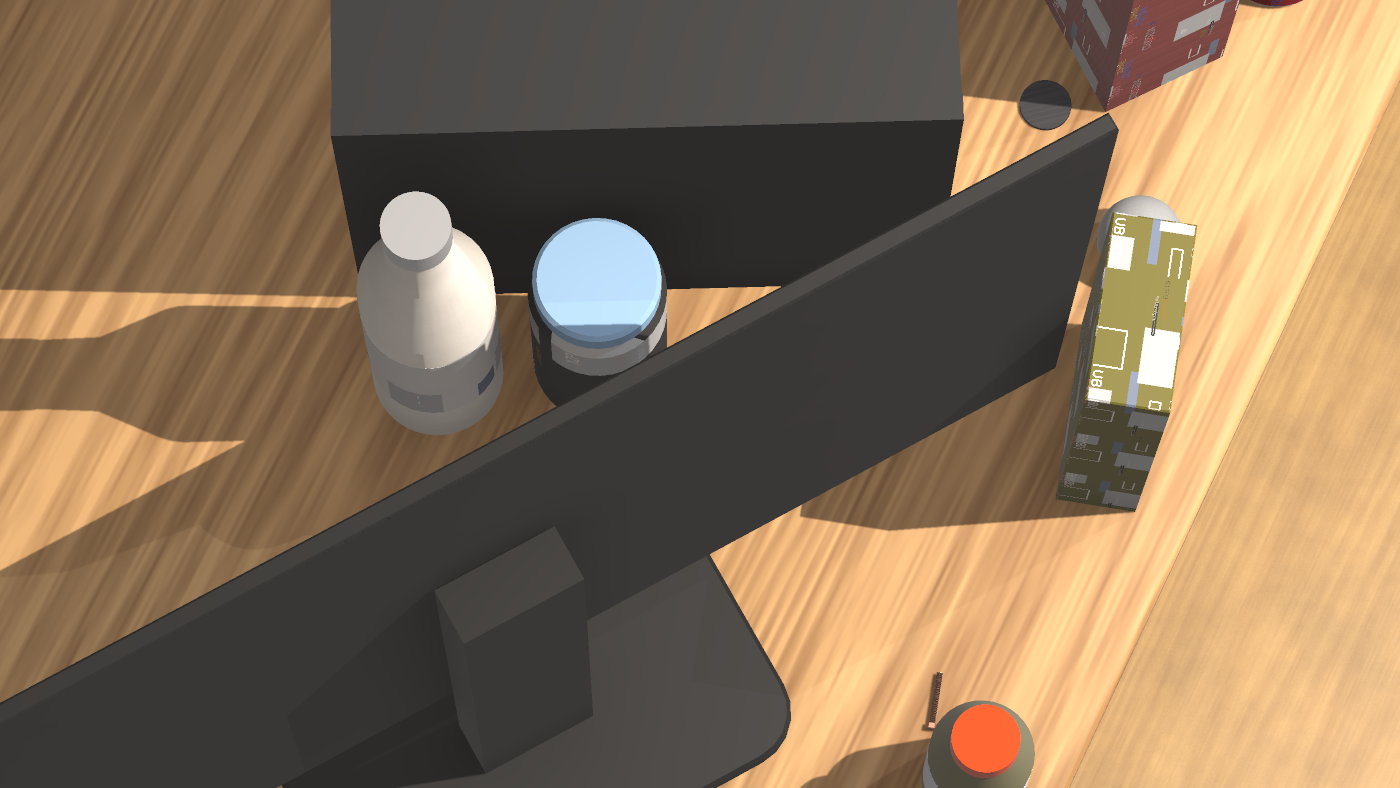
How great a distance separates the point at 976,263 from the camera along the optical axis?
2.113 meters

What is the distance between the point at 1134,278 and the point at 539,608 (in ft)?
1.038

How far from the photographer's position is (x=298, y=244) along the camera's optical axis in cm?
246.0

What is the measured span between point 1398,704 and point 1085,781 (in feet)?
0.668

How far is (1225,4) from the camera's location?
7.887 ft

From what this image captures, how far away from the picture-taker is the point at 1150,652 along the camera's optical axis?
3.341 meters

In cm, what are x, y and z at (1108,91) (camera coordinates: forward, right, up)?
(245.3, 18.9, 14.0)

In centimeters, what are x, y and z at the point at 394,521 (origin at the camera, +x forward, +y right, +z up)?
(200.3, -11.5, -4.8)

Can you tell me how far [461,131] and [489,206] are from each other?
10.6 centimetres

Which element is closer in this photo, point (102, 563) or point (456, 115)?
point (456, 115)

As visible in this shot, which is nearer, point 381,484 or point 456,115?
point 456,115

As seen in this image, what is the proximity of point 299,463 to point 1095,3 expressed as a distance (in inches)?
16.51

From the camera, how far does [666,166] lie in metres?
2.274

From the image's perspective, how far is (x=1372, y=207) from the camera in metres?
3.419

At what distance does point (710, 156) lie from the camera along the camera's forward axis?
7.422 ft

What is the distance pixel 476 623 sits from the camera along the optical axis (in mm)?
2126
